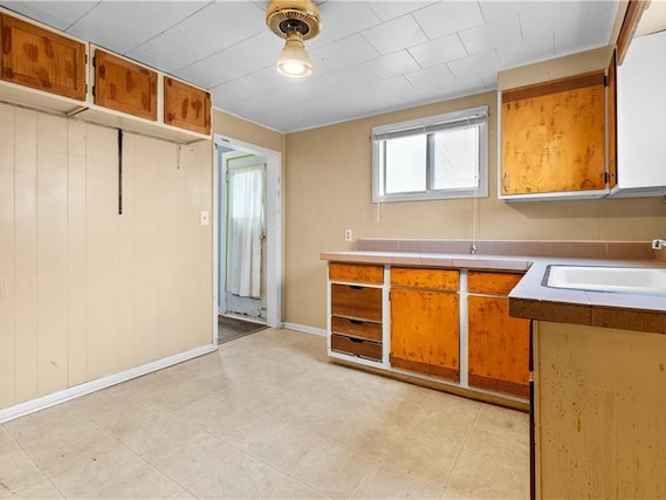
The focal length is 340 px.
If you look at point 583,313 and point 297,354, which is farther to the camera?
point 297,354

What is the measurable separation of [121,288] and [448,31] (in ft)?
9.38

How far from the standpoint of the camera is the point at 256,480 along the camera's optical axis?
153cm

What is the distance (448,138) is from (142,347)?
10.3ft

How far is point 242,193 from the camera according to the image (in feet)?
15.0

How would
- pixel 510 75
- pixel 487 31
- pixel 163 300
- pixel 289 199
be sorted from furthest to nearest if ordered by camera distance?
1. pixel 289 199
2. pixel 163 300
3. pixel 510 75
4. pixel 487 31

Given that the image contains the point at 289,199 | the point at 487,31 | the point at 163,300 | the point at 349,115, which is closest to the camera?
the point at 487,31

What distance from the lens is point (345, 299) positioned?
2.81 meters

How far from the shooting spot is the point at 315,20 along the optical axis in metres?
1.75

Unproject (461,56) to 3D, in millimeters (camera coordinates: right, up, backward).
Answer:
(869, 1301, -2271)

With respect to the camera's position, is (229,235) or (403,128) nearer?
(403,128)

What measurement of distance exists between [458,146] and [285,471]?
8.96 ft

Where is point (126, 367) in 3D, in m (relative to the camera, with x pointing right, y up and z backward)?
(-1.58, -0.90, -2.63)

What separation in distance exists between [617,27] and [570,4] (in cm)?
35

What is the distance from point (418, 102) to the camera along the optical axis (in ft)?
10.0

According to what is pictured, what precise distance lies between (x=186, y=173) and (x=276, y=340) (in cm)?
186

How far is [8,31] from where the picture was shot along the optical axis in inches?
72.0

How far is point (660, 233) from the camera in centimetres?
217

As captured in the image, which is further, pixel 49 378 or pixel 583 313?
pixel 49 378

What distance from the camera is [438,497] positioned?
143 centimetres

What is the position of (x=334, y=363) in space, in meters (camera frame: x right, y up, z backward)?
(0.01, -0.98, -2.93)

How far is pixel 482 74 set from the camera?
251 centimetres

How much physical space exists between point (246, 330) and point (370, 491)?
2.75m
